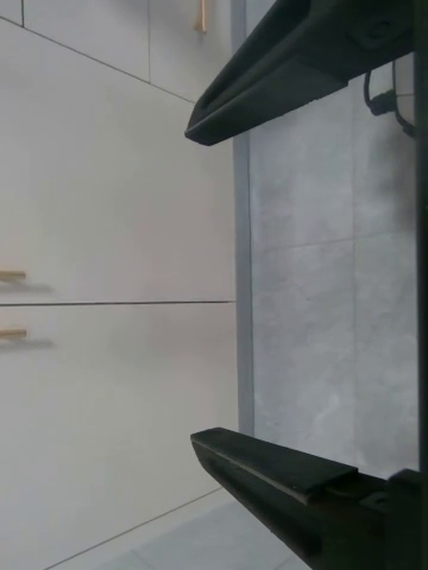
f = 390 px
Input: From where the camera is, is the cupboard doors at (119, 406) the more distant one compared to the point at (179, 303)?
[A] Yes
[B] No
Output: [B] No
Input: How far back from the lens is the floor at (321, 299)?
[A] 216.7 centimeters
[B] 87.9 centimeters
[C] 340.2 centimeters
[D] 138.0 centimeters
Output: [B] 87.9 centimeters
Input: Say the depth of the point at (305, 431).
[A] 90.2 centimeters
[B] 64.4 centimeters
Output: [A] 90.2 centimeters
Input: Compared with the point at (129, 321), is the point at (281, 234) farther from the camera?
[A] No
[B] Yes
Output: [B] Yes
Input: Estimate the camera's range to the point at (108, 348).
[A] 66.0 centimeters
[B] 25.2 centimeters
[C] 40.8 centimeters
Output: [A] 66.0 centimeters
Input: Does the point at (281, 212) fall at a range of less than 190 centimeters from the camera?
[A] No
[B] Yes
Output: [B] Yes
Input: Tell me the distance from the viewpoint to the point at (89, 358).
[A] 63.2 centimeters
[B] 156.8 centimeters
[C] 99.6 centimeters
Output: [A] 63.2 centimeters
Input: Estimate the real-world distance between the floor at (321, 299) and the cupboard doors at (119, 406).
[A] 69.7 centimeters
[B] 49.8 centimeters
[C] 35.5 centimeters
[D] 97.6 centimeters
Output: [B] 49.8 centimeters
